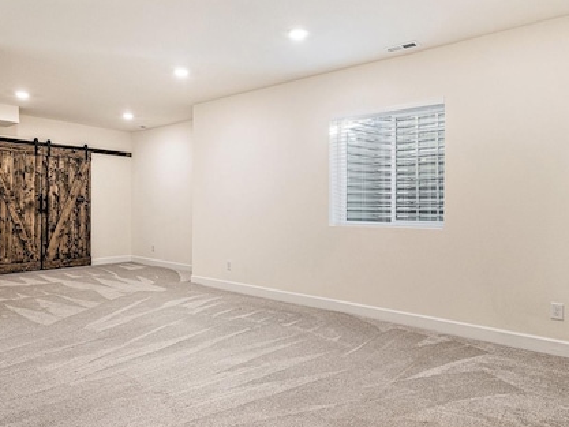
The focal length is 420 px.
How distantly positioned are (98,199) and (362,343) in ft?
20.4

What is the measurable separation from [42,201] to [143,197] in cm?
175

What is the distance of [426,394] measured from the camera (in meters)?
2.62

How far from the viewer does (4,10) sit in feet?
10.3

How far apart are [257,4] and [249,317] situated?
291cm

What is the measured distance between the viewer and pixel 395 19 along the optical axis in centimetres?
333

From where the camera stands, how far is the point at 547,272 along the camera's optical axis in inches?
132

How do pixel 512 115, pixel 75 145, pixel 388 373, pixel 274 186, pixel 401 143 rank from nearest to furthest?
1. pixel 388 373
2. pixel 512 115
3. pixel 401 143
4. pixel 274 186
5. pixel 75 145

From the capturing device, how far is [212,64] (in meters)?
4.40

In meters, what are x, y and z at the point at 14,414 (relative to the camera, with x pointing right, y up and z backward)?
(-1.48, -1.09, -2.30)

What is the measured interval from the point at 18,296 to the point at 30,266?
2097mm

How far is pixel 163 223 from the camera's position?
780 cm

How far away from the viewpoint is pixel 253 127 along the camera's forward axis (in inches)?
213

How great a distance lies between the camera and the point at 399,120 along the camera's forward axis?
14.0ft

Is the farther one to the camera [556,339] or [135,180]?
[135,180]

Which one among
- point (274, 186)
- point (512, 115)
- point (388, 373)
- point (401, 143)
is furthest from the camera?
point (274, 186)

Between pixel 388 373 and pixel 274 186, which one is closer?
pixel 388 373

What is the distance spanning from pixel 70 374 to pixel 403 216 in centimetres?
319

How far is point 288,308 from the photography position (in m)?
4.71

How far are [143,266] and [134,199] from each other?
1460 mm

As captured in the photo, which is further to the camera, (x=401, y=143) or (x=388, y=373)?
(x=401, y=143)

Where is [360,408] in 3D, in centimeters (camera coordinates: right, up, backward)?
(43, -110, -243)

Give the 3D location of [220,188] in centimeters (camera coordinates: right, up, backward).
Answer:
(-90, 35, -583)
